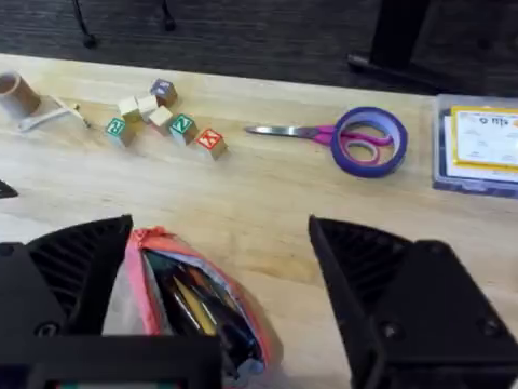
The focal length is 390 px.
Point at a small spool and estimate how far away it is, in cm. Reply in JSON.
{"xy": [18, 98], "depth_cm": 67.3}
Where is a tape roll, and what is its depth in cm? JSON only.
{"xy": [370, 117], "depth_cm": 54.9}
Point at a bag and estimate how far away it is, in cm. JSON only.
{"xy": [191, 298], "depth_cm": 47.0}
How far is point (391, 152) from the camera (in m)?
0.546
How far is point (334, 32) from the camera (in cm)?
186.6
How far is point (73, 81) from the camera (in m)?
0.726
